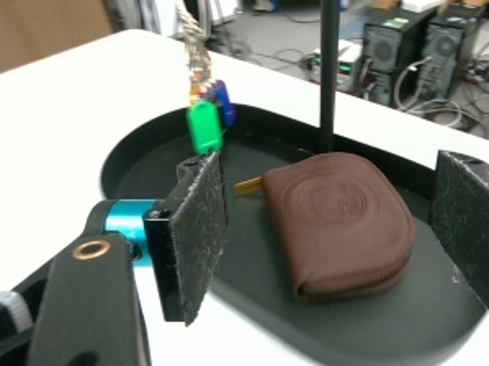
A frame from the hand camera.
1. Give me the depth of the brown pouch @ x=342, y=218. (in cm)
22.4 centimetres
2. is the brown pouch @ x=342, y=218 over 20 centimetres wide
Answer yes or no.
no
